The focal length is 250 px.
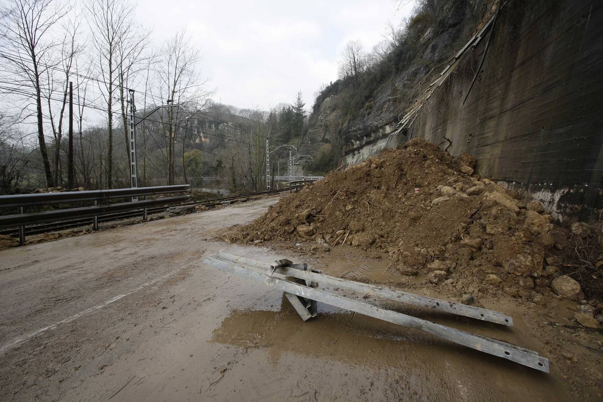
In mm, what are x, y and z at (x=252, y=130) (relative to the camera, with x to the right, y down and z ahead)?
(-6886, -9833, 34982)

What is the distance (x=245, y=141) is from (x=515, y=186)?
34.6 metres

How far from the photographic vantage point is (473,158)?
708 centimetres

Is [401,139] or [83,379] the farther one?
[401,139]

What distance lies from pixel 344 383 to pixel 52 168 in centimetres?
2293

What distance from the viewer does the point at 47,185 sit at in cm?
1454

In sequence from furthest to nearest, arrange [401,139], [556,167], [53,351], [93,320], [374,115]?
1. [374,115]
2. [401,139]
3. [556,167]
4. [93,320]
5. [53,351]

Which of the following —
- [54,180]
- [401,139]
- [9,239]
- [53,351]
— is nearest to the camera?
[53,351]

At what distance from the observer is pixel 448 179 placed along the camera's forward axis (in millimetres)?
5856

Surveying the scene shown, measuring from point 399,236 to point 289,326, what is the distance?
10.1ft

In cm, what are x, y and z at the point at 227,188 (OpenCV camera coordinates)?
(-864, -152, 2936)

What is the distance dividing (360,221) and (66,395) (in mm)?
4951

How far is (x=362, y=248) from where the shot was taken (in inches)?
193

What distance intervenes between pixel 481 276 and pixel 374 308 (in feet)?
6.87

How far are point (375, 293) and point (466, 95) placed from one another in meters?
8.23

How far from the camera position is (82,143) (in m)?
21.2

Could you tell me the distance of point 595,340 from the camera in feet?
7.36

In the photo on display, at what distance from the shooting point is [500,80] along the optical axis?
5.97 m

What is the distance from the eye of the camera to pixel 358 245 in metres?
4.99

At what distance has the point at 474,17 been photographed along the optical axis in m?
8.92

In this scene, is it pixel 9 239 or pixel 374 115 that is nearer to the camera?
pixel 9 239

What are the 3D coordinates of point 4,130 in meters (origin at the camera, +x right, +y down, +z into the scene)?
(-14.57, -3.44, 12.24)

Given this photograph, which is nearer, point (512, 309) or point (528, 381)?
point (528, 381)
